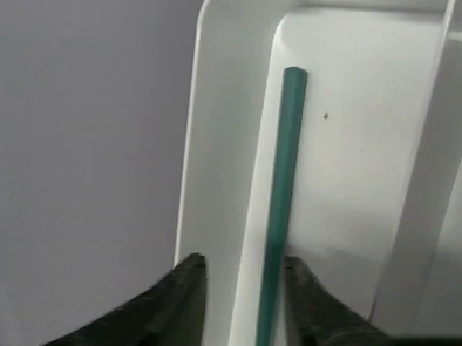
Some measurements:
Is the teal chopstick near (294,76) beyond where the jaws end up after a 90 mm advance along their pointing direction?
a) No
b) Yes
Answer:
a
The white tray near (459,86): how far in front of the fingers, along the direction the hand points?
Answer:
17 mm.
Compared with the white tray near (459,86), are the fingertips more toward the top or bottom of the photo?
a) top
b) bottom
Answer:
b
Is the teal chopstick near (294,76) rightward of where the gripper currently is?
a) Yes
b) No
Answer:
a
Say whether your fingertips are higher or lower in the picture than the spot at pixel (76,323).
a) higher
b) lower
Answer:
a
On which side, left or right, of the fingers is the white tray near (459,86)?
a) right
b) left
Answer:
a
